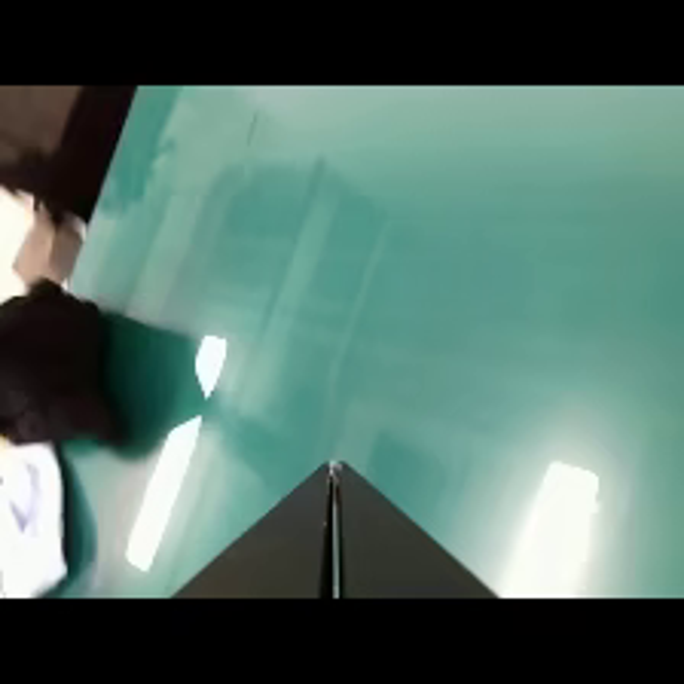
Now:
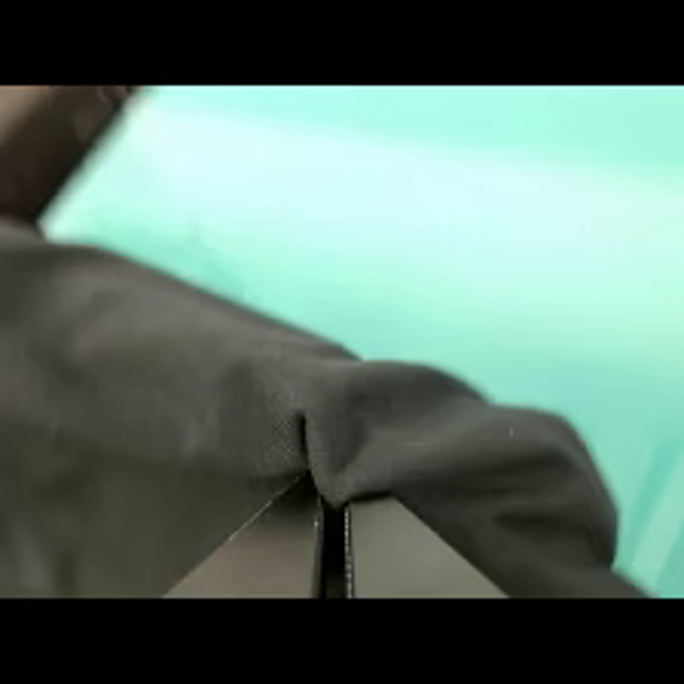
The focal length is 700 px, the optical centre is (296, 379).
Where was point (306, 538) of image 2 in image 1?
on the gripper
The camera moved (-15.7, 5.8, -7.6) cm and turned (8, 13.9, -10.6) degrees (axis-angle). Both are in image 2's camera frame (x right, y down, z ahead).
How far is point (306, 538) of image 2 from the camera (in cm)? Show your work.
Same point in image 1: it moves with the camera, so can't triangulate
Estimated depth ≈ 12.7 cm
